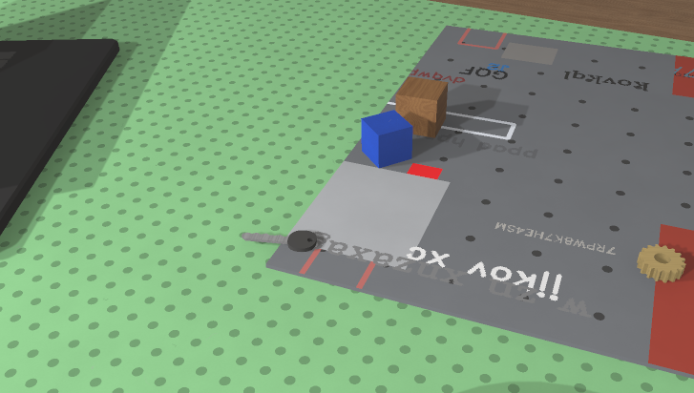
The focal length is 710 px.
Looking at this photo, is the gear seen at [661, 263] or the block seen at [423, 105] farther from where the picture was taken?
The block is farther.
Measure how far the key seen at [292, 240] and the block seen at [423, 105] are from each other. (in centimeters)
Looks like 16.2 cm.
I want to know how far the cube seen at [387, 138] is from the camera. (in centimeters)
Estimated at 50.6 cm.
